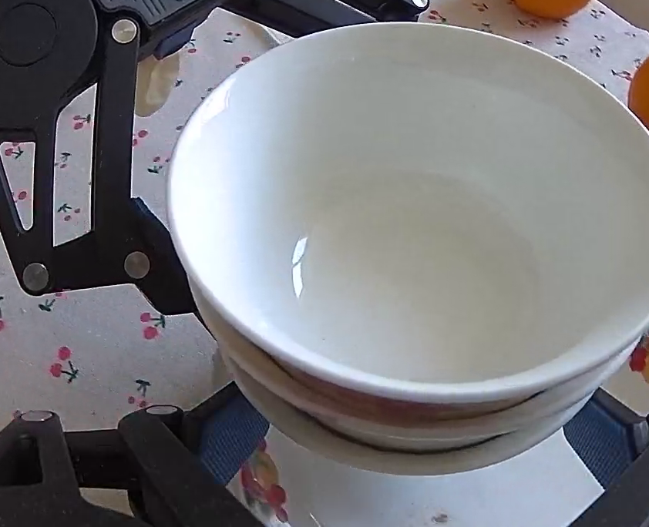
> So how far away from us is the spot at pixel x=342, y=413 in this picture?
approximately 89 mm
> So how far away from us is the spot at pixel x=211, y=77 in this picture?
approximately 346 mm
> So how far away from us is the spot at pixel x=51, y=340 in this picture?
approximately 239 mm
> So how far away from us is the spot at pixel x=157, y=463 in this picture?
approximately 81 mm
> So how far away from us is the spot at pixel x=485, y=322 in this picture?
approximately 130 mm
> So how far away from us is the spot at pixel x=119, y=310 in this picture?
approximately 250 mm
